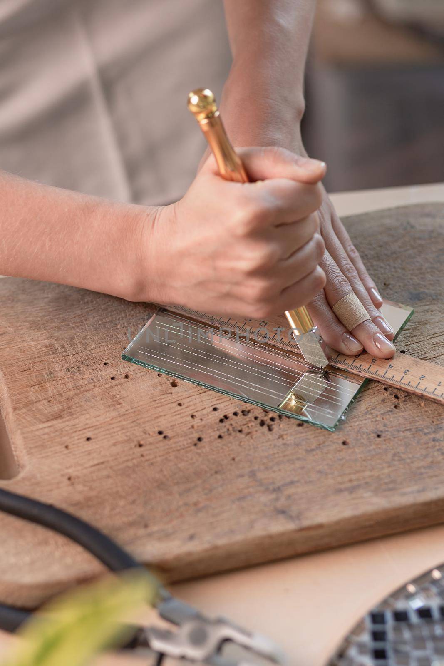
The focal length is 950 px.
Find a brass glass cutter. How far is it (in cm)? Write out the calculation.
Position in the image: (238, 174)
Opposite edges: (194, 90), (322, 368)
Size in pixels = √((322 - 194)² + (368 - 90)²) = 306 px
Actual size ≈ 15.4 cm
Depth = focal length × actual size / size in pixels = 950 × 15.4 / 306 = 47.8 cm
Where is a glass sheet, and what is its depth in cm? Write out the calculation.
Position in the image: (249, 368)
Opposite edges: (130, 344), (359, 389)
Size in pixels = √((359 - 130)² + (389 - 344)²) = 233 px
Actual size ≈ 14.4 cm
Depth = focal length × actual size / size in pixels = 950 × 14.4 / 233 = 58.7 cm
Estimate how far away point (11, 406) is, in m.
0.56
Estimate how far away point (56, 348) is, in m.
0.60
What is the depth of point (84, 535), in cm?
47.2
